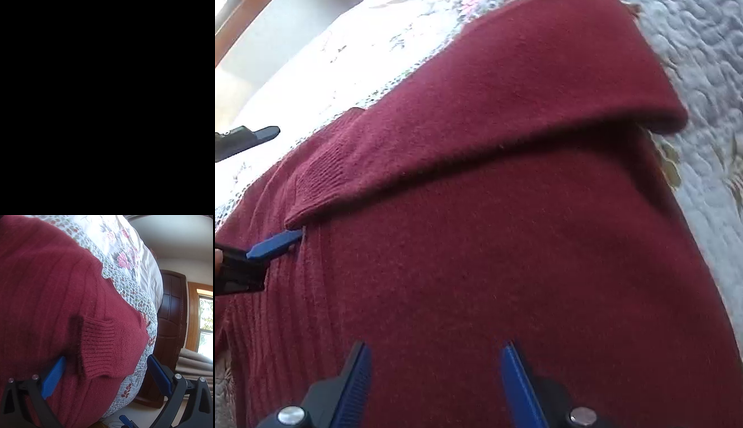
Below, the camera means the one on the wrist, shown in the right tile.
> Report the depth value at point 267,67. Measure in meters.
Roughly 1.634 m.
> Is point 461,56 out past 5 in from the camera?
Yep.
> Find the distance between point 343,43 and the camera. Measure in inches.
Roughly 36.3 in.
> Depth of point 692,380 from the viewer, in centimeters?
Roughly 13.9 cm.
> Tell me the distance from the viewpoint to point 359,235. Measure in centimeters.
Roughly 23.0 cm.
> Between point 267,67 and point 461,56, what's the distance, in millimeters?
Roughly 2001 mm.
